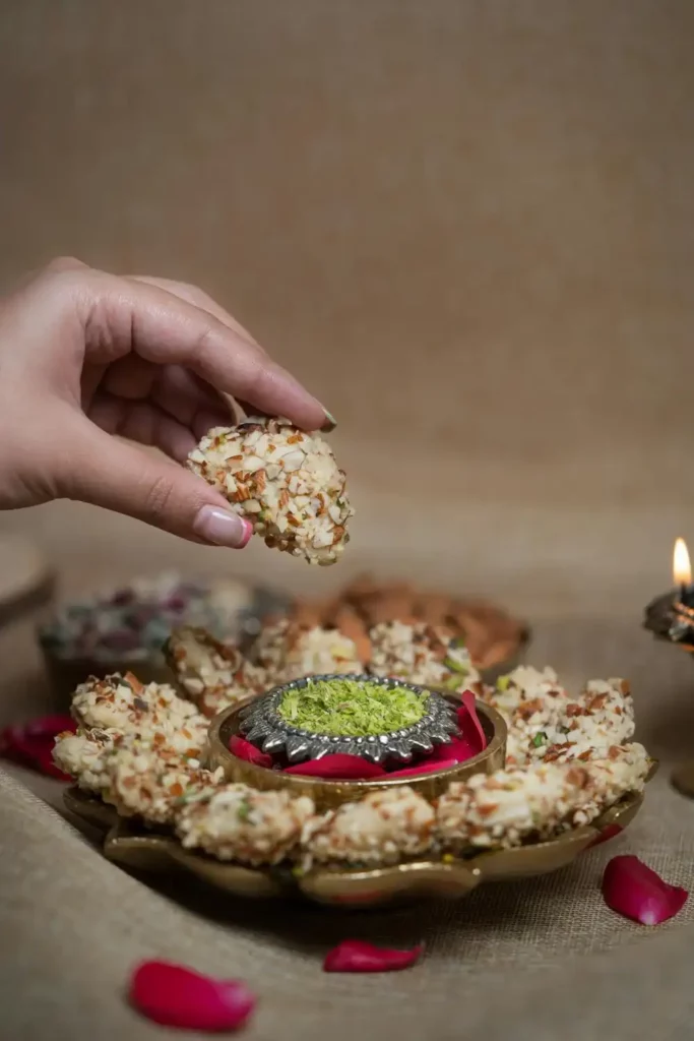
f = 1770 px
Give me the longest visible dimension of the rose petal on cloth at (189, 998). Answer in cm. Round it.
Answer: 3 cm
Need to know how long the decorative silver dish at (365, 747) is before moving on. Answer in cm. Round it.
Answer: 7 cm
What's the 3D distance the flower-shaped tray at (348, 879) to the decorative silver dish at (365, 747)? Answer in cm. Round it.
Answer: 6 cm
